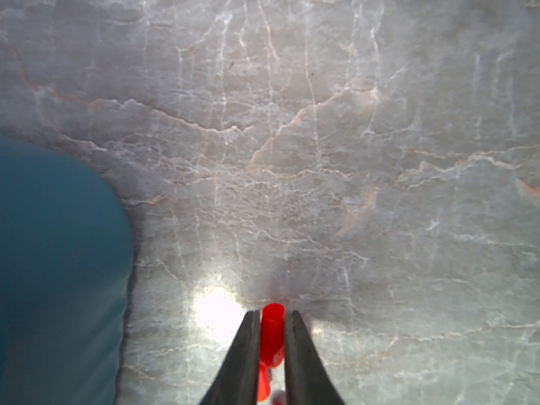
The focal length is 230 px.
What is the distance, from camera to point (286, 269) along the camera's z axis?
0.351 ft

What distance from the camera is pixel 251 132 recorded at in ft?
0.330

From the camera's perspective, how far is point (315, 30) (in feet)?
0.307

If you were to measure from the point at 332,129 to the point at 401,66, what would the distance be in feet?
0.118

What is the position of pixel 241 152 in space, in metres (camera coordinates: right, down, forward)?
(-0.013, -0.021, 0.102)

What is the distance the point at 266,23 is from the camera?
0.310 feet

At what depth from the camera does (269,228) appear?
0.105m

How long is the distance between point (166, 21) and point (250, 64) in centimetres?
4.1

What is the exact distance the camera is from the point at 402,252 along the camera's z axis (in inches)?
4.02

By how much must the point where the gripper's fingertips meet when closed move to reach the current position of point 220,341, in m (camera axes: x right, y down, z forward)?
(-0.025, 0.016, 0.018)

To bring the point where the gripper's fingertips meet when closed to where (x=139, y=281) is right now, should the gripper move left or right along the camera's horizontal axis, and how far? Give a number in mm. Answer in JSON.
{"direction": "left", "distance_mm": 65}

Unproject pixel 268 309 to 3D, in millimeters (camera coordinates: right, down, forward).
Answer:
(0, 43, 99)

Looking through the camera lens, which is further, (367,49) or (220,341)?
(220,341)

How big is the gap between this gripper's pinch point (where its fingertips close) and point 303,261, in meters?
0.030

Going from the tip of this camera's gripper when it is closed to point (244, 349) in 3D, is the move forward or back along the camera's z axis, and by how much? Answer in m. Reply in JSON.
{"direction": "back", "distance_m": 0.020}

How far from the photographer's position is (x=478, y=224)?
98 mm

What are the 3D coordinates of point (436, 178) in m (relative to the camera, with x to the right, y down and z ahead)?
(0.072, -0.010, 0.097)

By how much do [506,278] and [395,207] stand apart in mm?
57

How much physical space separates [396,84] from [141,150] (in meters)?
0.115

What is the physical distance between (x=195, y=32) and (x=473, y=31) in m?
0.114

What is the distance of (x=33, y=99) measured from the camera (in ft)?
0.348

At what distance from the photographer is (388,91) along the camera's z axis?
0.095m

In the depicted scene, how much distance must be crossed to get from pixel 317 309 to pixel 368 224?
4.4cm
